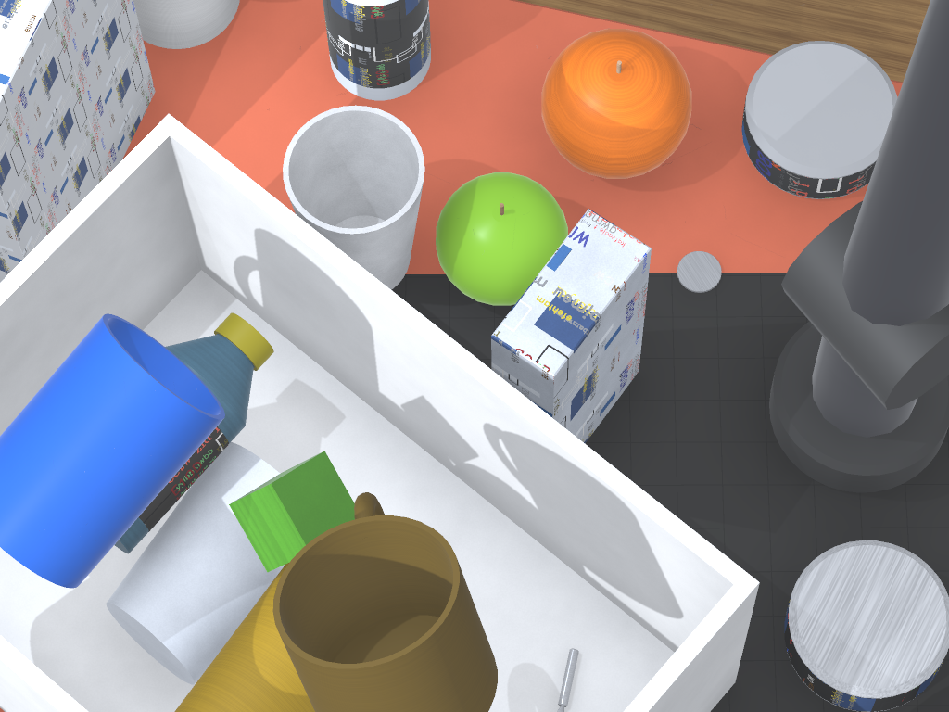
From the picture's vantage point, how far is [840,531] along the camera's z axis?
5.302 feet

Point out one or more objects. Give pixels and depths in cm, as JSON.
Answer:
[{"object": "coin", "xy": [699, 272], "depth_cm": 167.1}, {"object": "can", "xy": [817, 119], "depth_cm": 167.0}]

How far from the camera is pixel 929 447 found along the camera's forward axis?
159.8cm

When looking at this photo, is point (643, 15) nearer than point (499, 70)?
No

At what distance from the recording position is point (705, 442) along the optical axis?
5.367 feet

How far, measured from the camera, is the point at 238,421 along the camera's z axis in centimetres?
154.3

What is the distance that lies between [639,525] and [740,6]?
686mm

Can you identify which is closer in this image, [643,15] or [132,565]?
[132,565]

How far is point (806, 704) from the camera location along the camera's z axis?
158.0 cm

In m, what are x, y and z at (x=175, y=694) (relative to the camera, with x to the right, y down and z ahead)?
(-0.156, 0.177, 1.583)

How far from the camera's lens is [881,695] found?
154.9 centimetres

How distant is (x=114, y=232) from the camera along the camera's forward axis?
5.059 ft

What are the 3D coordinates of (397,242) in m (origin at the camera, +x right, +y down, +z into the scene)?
(-0.041, -0.060, 1.601)

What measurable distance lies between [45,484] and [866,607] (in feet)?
1.413

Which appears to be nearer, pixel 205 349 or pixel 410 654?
pixel 410 654

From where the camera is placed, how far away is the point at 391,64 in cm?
167.8

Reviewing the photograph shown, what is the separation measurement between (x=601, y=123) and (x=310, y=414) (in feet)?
0.728

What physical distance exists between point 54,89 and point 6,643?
0.976 ft
